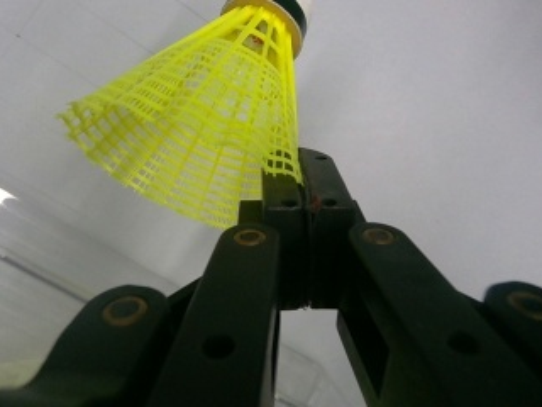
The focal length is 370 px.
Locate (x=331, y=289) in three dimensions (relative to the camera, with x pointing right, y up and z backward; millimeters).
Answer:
(14, -21, -88)

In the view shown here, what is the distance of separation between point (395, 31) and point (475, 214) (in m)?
0.123

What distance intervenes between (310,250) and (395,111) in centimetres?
15.9

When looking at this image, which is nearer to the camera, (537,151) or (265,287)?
(265,287)

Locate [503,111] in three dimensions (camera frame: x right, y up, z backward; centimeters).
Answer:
(14.9, 5.9, -23.2)

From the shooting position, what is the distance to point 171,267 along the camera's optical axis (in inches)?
7.58

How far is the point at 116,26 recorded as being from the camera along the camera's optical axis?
7.21 inches

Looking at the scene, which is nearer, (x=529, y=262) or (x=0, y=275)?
(x=0, y=275)

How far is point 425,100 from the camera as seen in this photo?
0.220 metres

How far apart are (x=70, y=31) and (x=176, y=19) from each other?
0.171 ft

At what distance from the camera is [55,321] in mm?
182

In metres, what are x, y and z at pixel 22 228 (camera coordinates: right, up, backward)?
(-0.121, -0.012, -0.178)

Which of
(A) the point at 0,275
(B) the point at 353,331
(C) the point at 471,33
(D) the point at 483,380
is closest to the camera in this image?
(D) the point at 483,380

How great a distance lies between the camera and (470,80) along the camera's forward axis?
22.6 centimetres

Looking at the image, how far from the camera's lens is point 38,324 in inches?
7.11

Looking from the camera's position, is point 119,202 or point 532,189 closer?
point 119,202

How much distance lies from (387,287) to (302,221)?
29mm

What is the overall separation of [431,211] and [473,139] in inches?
2.09

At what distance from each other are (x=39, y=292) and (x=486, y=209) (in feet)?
0.852

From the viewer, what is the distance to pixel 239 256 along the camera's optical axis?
0.236 ft

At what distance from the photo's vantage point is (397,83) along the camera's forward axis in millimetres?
216

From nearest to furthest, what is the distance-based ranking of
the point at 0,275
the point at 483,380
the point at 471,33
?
the point at 483,380 < the point at 0,275 < the point at 471,33

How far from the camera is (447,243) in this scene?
22.6cm
